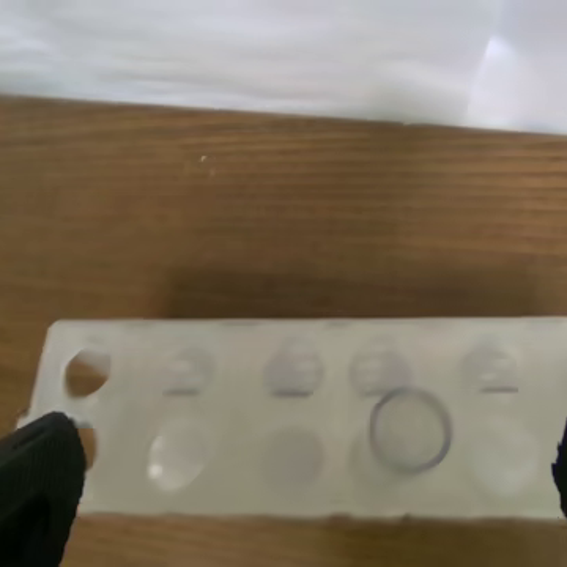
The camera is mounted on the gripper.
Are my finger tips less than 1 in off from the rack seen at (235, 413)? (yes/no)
No
